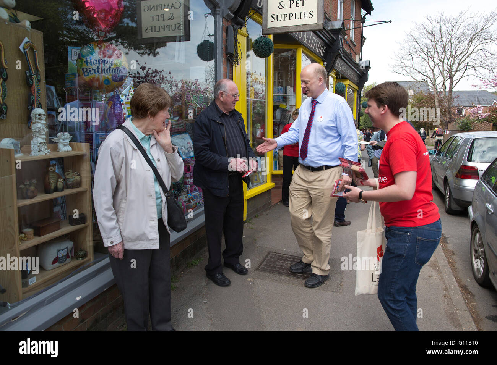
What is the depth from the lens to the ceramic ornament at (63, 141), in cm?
297.5
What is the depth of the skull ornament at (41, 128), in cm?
275.6
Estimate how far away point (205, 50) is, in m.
4.867
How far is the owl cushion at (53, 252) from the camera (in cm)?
288.9
